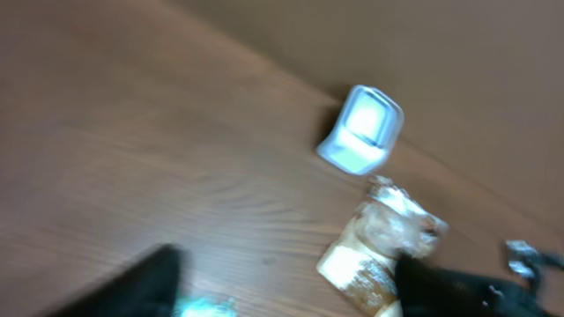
How much distance lies between pixel (110,99) and pixel (492,68), point to point (centimeters)? Digits only.
54.9
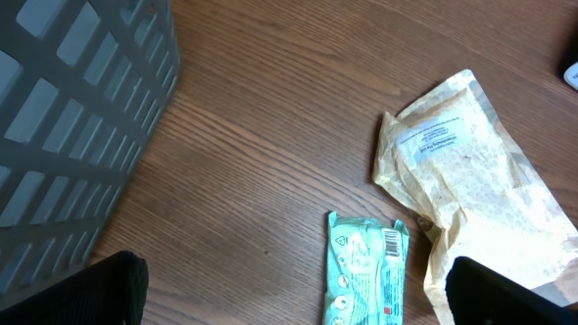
How much distance lies between pixel (528,112) and pixel (171,150), point to point (centimeters)? Digits only.
40.1
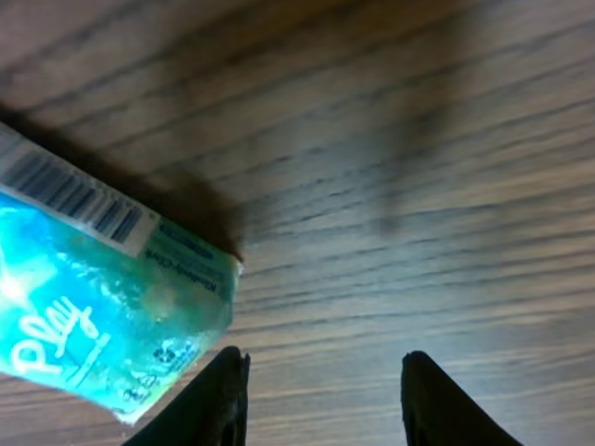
How much distance lies between pixel (435,88) and pixel (430,243), point to point (centimeters)? Digits only.
4.2
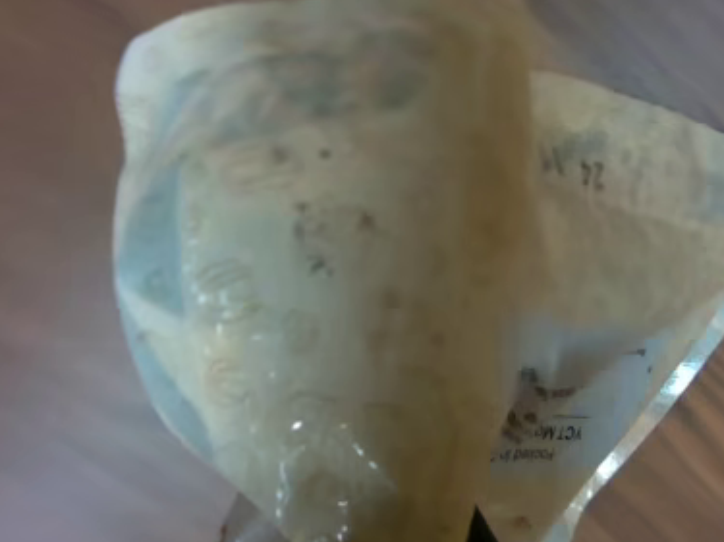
How much distance lies between pixel (676,305) and pixel (626,537), point to point (centimeters)? Digits only.
8.2
